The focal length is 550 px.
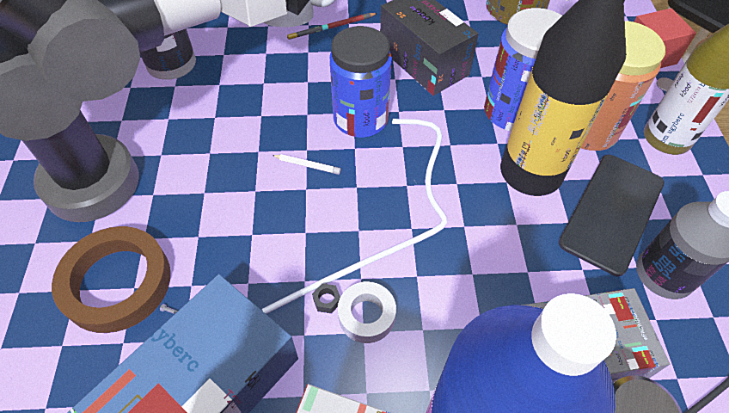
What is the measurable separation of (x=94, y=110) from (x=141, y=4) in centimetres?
27.1

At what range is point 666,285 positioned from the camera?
0.553 m

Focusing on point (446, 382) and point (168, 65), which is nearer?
point (446, 382)

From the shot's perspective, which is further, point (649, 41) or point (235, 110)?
point (235, 110)

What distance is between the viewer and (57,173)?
0.577m

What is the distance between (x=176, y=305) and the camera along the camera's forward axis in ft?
1.848

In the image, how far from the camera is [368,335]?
1.727 feet

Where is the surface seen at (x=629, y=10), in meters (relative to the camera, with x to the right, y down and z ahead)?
(0.400, -0.295, 0.829)

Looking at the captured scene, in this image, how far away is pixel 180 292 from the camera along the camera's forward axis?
57.2 cm

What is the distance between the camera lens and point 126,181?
2.027 ft

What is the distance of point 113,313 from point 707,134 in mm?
723

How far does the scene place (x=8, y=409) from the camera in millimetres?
507

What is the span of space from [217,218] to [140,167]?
12.6 centimetres

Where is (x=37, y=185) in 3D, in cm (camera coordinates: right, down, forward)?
(-35.9, -2.3, 60.4)

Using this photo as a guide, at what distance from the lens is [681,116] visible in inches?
24.77

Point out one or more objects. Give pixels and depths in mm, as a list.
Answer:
- pencil (309, 163): 656 mm
- jar (360, 80): 603 mm

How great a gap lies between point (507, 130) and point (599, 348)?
1.637 feet
